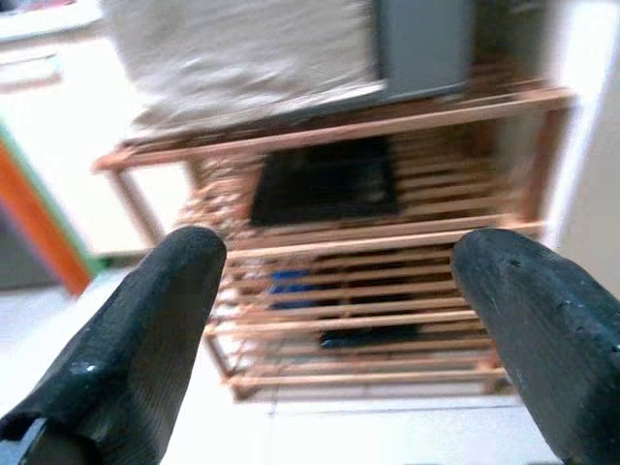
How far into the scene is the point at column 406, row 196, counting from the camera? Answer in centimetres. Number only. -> 65.6
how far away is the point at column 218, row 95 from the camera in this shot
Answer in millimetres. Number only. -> 467
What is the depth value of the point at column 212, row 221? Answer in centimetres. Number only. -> 73.8
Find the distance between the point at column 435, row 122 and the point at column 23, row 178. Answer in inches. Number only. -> 46.3
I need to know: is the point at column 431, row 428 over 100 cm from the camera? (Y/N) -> N
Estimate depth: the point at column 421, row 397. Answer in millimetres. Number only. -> 861
